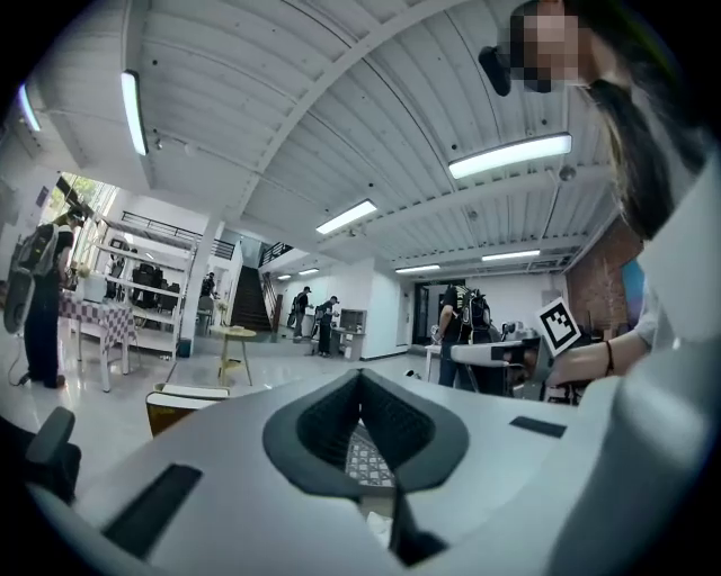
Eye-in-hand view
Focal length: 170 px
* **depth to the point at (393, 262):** 4.80m
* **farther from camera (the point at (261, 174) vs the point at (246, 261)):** the point at (246, 261)
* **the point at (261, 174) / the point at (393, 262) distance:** 3.84m
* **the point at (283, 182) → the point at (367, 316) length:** 3.28m
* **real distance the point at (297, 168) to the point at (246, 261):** 5.13m
